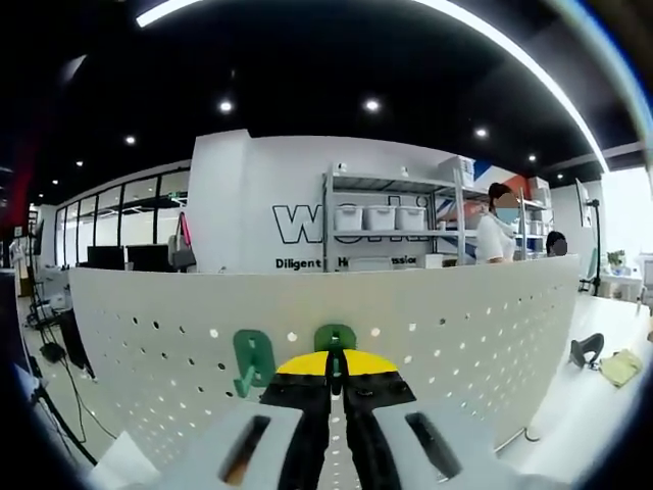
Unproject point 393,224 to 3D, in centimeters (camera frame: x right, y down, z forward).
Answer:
(61.0, -25.8, 207.5)

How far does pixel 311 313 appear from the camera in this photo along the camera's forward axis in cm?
12.3

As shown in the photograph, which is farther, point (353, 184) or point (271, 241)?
point (271, 241)

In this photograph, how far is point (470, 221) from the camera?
2721 millimetres

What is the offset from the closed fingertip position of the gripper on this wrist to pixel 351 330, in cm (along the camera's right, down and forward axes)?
(1.4, -0.3, -0.2)

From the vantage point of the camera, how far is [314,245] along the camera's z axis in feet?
8.356

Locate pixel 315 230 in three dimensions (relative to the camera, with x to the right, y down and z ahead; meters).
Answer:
(-0.189, -0.235, 2.544)

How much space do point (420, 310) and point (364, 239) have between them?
251.5 cm

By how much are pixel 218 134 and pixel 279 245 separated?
5.317 ft

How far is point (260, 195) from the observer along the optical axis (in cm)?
244.3

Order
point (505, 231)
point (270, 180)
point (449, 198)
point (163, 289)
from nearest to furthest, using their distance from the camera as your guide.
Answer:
point (163, 289) < point (505, 231) < point (270, 180) < point (449, 198)

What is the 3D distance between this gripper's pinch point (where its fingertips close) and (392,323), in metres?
0.042

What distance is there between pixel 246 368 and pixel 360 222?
6.557 feet

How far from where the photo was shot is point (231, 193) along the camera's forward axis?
216.5cm

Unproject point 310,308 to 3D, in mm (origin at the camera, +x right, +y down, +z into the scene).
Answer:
(-12, 34, 123)

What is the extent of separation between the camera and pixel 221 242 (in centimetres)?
216.3

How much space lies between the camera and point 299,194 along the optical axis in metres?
2.508

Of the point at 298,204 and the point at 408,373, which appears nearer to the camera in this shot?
the point at 408,373

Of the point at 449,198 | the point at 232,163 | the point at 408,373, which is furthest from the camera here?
the point at 449,198

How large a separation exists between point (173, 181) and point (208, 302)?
3803mm

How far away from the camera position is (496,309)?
0.463ft

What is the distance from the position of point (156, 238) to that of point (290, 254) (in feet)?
7.872

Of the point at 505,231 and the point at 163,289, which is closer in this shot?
the point at 163,289

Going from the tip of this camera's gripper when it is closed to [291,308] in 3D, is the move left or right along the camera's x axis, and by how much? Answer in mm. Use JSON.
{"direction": "left", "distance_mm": 21}

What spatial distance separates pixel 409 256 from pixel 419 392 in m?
2.727

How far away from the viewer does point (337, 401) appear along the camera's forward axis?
0.420 ft

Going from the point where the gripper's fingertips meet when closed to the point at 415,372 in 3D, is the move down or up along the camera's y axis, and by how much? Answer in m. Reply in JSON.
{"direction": "down", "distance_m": 0.040}
